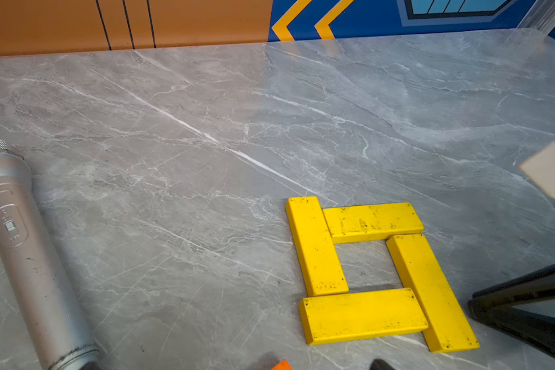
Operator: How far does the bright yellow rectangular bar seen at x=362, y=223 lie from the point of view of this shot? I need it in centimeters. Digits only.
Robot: 25
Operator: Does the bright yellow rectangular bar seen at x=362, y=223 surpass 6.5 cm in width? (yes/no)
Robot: No
